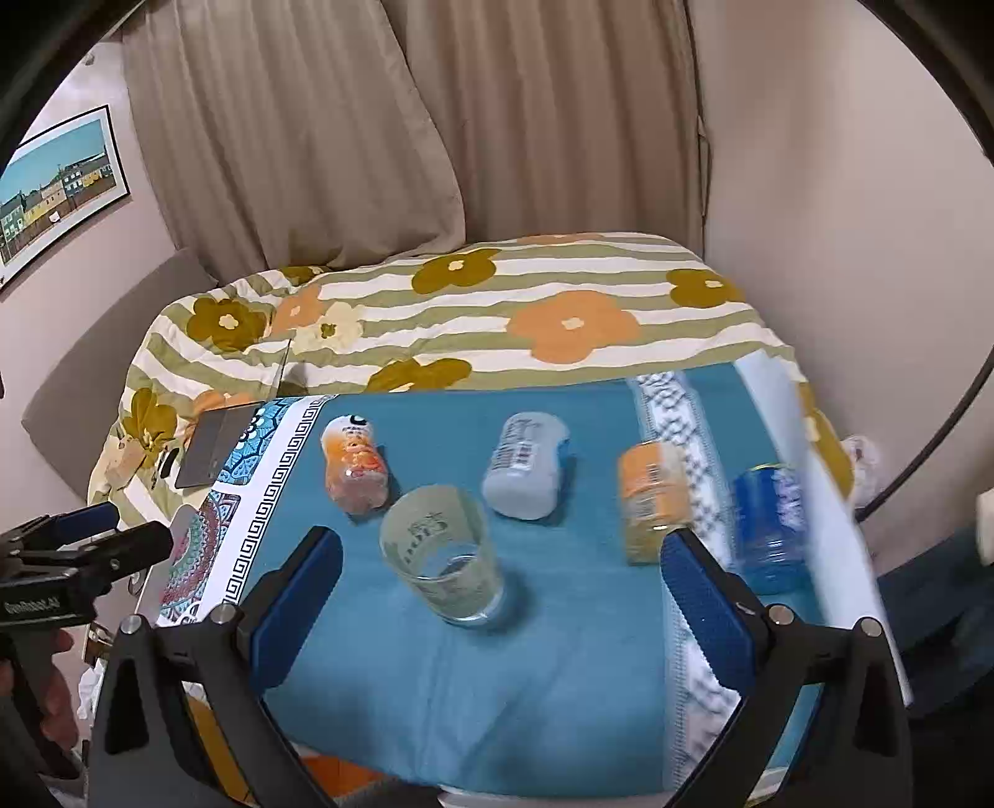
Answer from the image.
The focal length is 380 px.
The white bottle at 522,481 is roughly 2in across.
The overall length of the white bottle at 522,481 works out to 4in.
The teal cloth at 550,702 has a depth from the camera of 8in.
